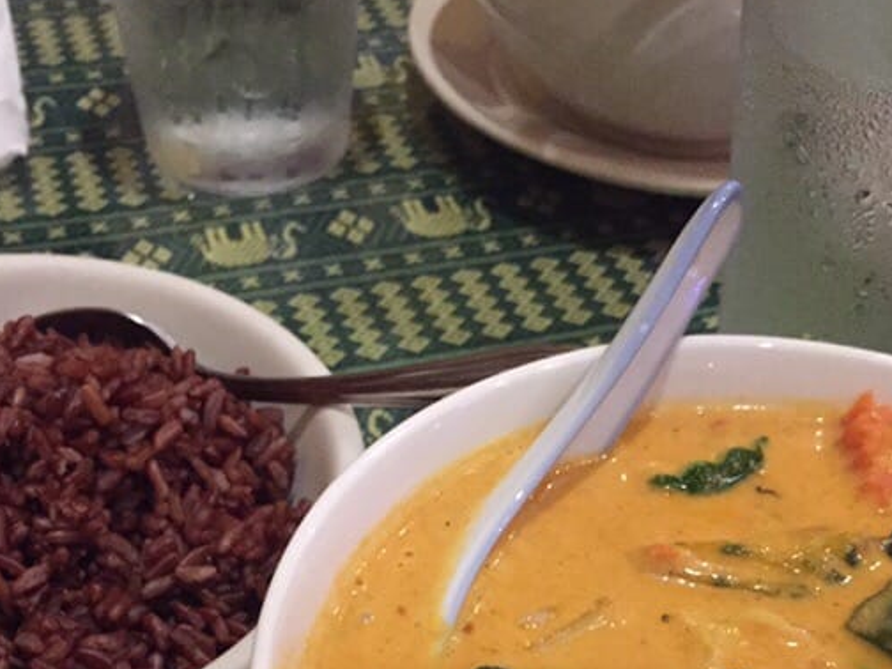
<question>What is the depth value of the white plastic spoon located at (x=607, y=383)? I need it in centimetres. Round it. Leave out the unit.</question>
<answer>38</answer>
